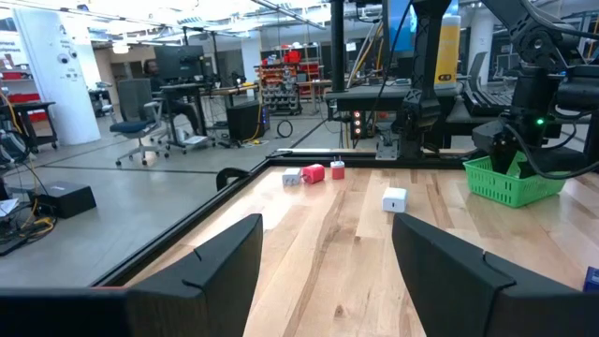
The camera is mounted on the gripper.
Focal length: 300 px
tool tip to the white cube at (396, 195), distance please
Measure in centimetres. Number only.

44.0

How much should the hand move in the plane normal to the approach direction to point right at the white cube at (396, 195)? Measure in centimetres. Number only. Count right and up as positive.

15.1, -16.1

